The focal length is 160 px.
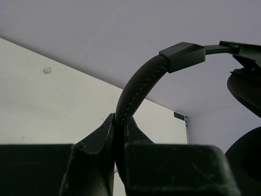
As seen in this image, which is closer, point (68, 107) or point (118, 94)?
point (68, 107)

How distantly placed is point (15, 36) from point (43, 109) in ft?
0.802

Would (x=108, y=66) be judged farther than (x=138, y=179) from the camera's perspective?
Yes

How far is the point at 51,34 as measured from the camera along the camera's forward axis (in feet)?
1.599

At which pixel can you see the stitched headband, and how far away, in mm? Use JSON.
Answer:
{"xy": [138, 85], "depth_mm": 107}

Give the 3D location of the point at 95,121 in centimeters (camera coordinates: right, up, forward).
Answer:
(-12.3, -8.5, 61.2)

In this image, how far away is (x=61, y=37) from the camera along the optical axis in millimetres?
497

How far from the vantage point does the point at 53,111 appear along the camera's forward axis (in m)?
0.527

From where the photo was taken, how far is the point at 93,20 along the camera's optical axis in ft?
1.439

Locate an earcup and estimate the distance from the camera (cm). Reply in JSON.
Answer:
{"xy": [244, 90], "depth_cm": 11.8}

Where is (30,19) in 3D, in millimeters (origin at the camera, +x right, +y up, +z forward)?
(-269, 221, 439)

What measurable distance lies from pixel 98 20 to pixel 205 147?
1.563ft

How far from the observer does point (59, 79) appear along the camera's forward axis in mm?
574

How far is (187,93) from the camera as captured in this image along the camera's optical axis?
78.3 centimetres

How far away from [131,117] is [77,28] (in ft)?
1.417

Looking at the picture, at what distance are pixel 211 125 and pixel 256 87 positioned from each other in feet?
3.086

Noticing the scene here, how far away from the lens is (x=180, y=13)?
1.352 ft

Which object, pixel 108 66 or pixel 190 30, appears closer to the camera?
pixel 190 30

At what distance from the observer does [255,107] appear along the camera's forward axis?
118 mm
